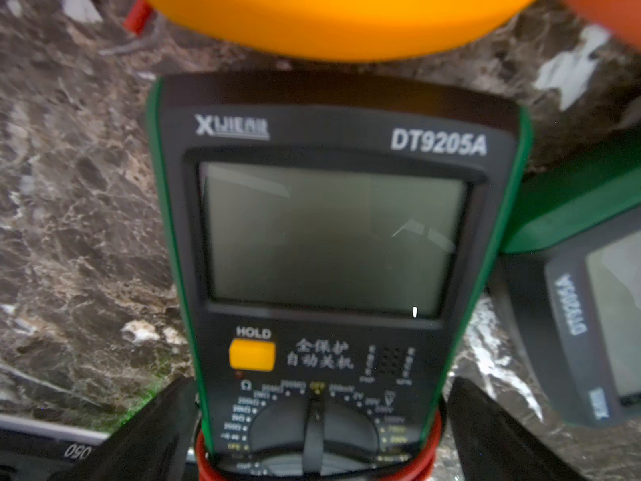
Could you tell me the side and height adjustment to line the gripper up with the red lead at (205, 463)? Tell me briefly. 4.1 cm left and 2.1 cm down in the gripper's frame.
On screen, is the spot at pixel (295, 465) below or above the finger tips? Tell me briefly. In the image, the spot at pixel (295, 465) is below the finger tips.
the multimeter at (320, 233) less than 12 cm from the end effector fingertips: Yes
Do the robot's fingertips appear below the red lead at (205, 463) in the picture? No.
